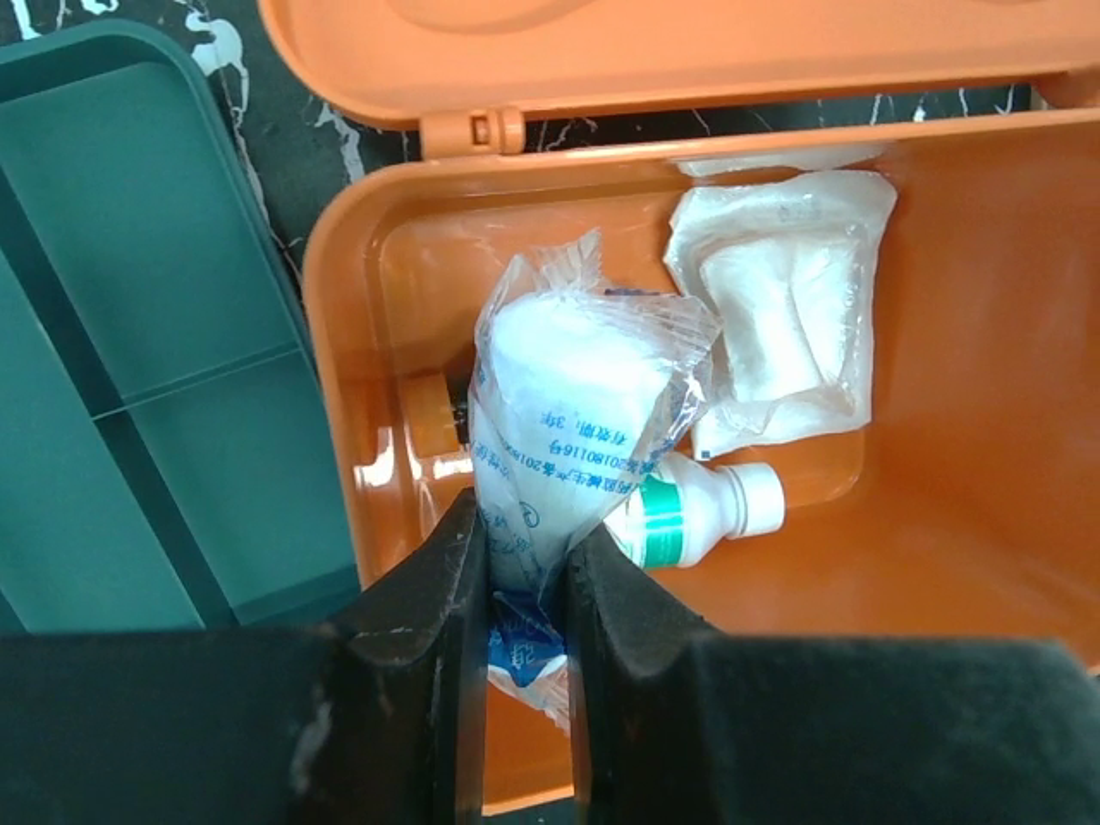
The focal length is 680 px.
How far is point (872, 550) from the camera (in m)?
0.266
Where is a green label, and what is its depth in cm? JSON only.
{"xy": [662, 511], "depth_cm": 24.6}
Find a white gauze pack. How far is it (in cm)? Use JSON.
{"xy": [781, 256], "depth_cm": 24.8}
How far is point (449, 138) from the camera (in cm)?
12.5
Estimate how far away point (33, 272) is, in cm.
22.8
